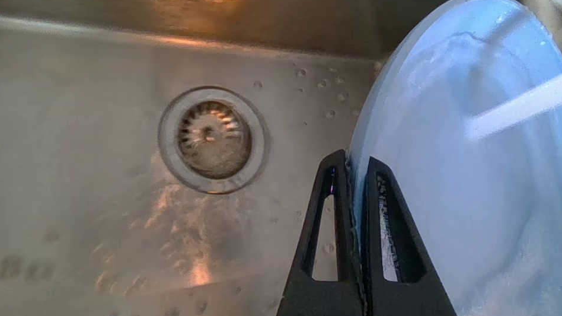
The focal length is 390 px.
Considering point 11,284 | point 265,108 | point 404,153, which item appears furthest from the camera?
point 265,108

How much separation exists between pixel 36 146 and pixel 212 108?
149 millimetres

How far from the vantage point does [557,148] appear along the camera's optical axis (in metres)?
0.198

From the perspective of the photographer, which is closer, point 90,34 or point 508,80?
point 508,80

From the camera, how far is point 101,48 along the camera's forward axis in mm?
353

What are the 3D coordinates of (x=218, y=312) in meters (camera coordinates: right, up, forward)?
(-0.060, -0.148, 0.368)

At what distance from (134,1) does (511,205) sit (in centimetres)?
30.4

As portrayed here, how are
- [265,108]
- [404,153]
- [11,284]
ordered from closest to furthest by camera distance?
[404,153], [11,284], [265,108]

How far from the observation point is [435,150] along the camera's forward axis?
16.8 cm

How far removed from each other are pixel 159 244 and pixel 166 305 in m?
0.055

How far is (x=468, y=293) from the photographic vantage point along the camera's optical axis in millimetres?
171

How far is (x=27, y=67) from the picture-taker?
0.330 meters

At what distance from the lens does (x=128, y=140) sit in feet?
1.164

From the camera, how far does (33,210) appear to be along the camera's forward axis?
317 millimetres

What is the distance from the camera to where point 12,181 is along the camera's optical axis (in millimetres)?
314

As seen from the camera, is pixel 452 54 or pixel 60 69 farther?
pixel 60 69

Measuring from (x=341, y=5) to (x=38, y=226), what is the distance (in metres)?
0.311

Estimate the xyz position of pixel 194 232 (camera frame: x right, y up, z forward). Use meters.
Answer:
(-0.081, -0.071, 0.367)

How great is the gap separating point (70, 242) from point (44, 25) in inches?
7.05

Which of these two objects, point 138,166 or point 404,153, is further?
point 138,166

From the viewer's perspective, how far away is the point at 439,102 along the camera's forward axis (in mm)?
169

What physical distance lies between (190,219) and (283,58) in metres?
0.196

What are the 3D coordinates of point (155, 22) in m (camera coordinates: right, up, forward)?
(-0.108, 0.117, 0.350)
